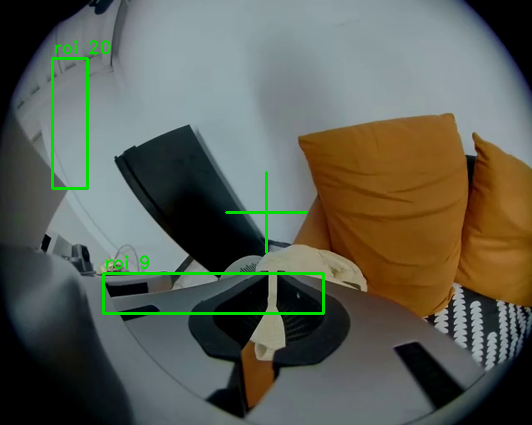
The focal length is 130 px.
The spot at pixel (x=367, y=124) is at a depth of 0.19 m.
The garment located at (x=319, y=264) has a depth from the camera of 0.22 m.
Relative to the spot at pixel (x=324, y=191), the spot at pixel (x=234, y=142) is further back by 0.24 m.
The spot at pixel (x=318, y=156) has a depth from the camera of 0.25 m.
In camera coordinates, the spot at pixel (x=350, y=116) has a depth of 0.25 m.
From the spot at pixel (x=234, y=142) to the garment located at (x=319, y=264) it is 0.55 m.
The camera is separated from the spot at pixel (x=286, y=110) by 0.32 m.
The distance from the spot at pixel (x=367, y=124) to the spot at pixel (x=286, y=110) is 0.24 m.
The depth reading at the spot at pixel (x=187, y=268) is 1.27 m.
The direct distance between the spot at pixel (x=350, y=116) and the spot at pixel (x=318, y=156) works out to 0.16 m.
